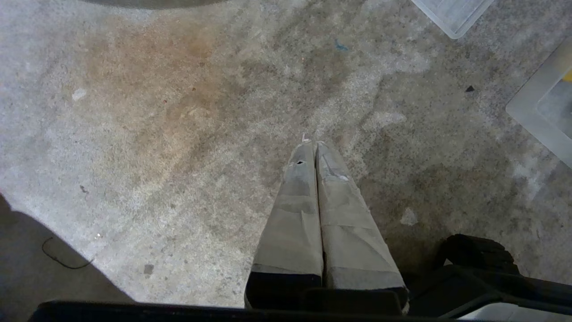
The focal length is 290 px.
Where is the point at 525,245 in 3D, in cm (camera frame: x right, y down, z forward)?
(45.7, 15.3, 54.9)

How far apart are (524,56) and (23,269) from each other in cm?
100.2

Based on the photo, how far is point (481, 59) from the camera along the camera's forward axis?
498 mm

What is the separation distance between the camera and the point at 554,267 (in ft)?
1.822

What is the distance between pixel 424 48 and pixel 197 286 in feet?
1.980

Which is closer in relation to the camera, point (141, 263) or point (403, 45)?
point (403, 45)

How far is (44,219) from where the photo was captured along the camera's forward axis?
1.778 ft

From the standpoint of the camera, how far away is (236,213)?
53.8cm

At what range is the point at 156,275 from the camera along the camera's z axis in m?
0.557

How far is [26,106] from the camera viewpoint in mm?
510

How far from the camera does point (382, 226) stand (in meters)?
0.541

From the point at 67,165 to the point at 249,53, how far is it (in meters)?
0.388

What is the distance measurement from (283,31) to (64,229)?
0.545 metres

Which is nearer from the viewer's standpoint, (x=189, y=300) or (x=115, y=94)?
(x=115, y=94)

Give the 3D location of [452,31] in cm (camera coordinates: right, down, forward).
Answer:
(28.5, -22.9, 49.0)

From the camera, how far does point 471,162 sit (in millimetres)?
525

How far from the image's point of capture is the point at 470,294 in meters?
0.313

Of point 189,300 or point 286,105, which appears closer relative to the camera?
point 286,105

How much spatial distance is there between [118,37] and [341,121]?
411 millimetres

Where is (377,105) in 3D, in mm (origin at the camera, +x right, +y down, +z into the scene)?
(161, -107, 510)

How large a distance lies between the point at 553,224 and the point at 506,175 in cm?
13.7
